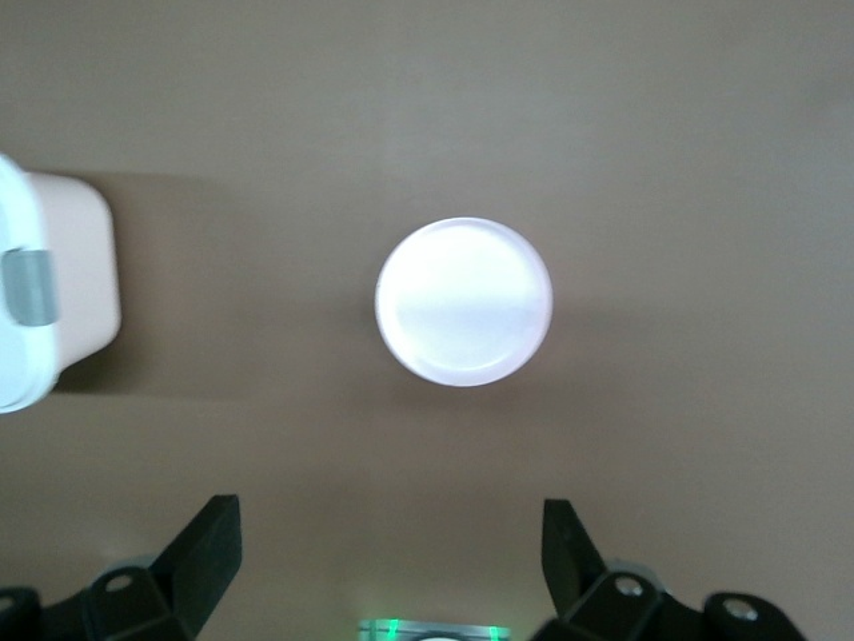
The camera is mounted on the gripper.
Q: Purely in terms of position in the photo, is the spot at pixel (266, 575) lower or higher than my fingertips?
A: lower
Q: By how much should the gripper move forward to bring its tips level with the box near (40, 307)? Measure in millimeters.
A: approx. 287 mm
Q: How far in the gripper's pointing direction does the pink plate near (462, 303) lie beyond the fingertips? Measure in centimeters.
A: approx. 41.6 cm
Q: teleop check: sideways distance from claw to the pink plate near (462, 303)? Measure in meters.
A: right 0.050 m
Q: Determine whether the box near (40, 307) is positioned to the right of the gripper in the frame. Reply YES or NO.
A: NO
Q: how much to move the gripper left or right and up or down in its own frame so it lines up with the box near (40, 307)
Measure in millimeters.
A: left 322 mm, then up 40 mm
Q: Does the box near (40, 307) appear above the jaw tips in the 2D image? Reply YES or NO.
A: YES
